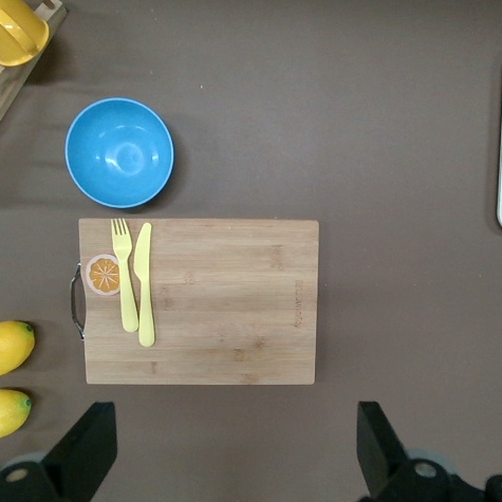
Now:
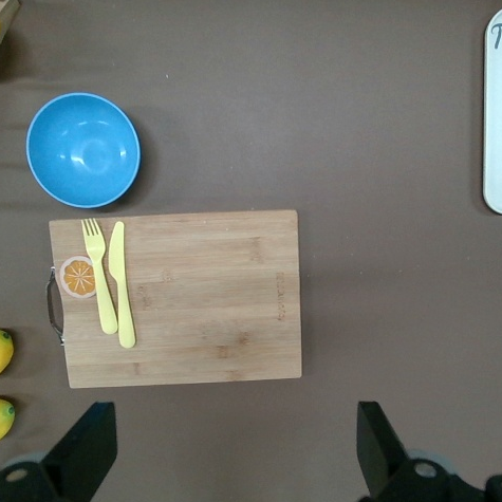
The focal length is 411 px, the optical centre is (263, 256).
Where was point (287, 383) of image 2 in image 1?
[300, 389]
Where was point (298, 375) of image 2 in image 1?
[311, 382]
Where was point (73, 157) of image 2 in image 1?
[107, 159]
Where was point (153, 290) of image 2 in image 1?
[175, 291]
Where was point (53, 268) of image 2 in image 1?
[79, 265]
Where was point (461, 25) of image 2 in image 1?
[482, 55]
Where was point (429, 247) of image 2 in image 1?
[443, 264]
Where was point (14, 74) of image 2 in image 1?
[55, 77]
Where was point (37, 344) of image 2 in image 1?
[58, 338]
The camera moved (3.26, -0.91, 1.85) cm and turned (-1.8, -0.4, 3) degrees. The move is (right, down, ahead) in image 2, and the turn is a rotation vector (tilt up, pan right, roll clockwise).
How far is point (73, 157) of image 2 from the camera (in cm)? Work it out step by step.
Match in image 1: (107, 159)
Lens distortion: small
With the camera's turn undone = (107, 159) rotated by (1.8, 0.4, -3) degrees = (104, 154)
Disparity in x = 104 − 73 = 31 px
Pixels from centre = 104 − 263 = -159 px
Depth = (focal length × move right − pixels from centre × move ahead) / disparity = (411 × 3.26 − (-159) × 1.85) / 31 = (1339.86 − (-294.15)) / 31 = 1634.01 / 31 = 52.7 cm
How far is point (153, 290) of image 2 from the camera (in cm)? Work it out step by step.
Match in image 1: (175, 291)
Lens distortion: small
With the camera's turn undone = (175, 291) rotated by (1.8, 0.4, -3) degrees = (180, 282)
Disparity in x = 180 − 153 = 27 px
Pixels from centre = 180 − 263 = -83 px
Depth = (focal length × move right − pixels from centre × move ahead) / disparity = (411 × 3.26 − (-83) × 1.85) / 27 = (1339.86 − (-153.55)) / 27 = 1493.41 / 27 = 55.3 cm
